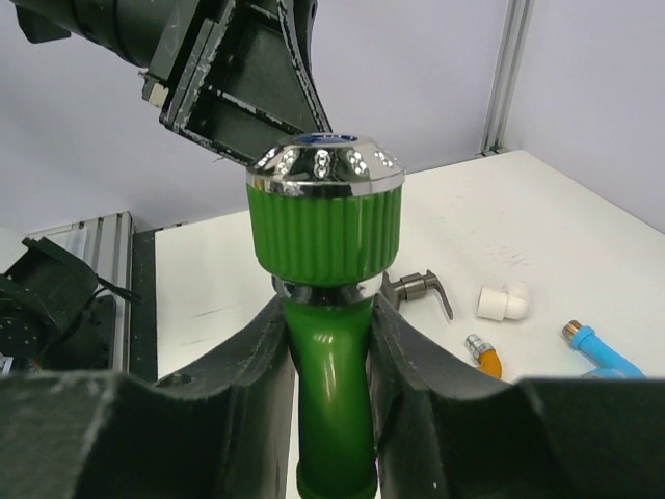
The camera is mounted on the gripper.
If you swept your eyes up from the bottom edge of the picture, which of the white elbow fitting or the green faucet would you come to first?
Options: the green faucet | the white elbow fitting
the white elbow fitting
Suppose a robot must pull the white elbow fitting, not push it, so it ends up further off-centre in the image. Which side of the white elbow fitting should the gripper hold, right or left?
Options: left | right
right
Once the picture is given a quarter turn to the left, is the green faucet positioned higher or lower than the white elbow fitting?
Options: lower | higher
lower
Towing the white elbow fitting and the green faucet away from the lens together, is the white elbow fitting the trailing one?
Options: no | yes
no
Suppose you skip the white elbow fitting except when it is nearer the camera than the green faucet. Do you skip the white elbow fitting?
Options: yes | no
yes
